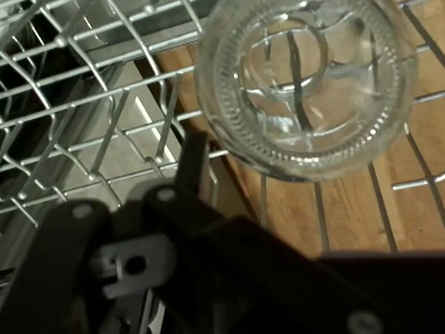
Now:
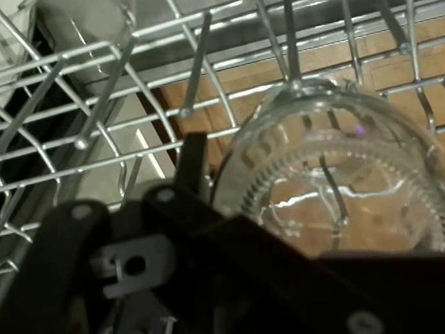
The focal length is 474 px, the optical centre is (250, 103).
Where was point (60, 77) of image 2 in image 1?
[48, 11]
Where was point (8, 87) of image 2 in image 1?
[1, 23]
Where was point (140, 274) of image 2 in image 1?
on the gripper
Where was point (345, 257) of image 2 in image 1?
on the gripper
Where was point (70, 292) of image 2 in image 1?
on the gripper
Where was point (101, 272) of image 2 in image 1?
on the gripper
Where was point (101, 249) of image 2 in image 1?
on the gripper
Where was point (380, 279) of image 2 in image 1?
on the gripper
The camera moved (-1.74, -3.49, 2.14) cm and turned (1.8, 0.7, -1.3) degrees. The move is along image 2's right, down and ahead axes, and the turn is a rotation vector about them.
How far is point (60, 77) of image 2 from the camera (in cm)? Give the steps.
Same point in image 1: (48, 11)
Lens distortion: small
With the camera's turn undone = (48, 11) rotated by (-1.8, -0.7, 1.3) degrees = (44, 21)
Disparity in y = 21 - 77 = -56 px
Pixels from centre = 21 - 103 = -82 px
Depth = (focal length × move down - pixels from centre × move ahead) / disparity = (474 × (-3.49) - (-82) × 2.14) / (-56) = (-1654.26 - (-175.48)) / (-56) = -1478.78 / (-56) = 26.4 cm
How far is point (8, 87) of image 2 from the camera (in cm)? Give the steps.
Same point in image 1: (1, 23)
Lens distortion: small
With the camera's turn undone = (1, 23) rotated by (-1.8, -0.7, 1.3) degrees = (-3, 32)
Disparity in y = 32 - 87 = -55 px
Pixels from centre = 32 - 103 = -71 px
Depth = (focal length × move down - pixels from centre × move ahead) / disparity = (474 × (-3.49) - (-71) × 2.14) / (-55) = (-1654.26 - (-151.94)) / (-55) = -1502.32 / (-55) = 27.3 cm
